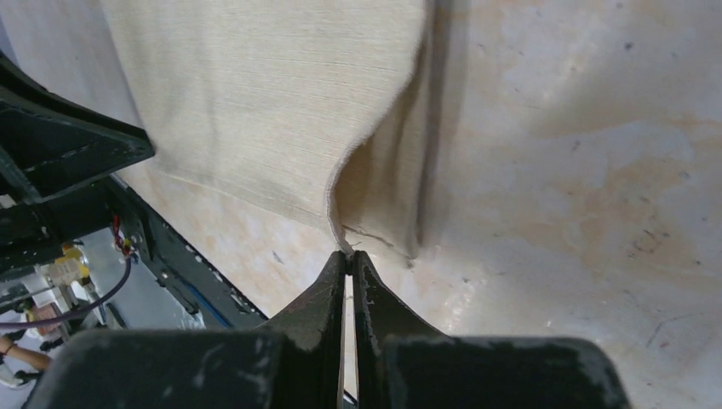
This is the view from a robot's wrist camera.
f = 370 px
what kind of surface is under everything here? a pale, stained tabletop
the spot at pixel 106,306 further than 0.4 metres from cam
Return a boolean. True
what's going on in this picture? a black gripper is pinching the edge of a folded beige cloth on a pale, stained surface, with another black robot part and some clutter off to the left.
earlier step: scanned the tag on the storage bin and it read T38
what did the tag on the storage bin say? T38
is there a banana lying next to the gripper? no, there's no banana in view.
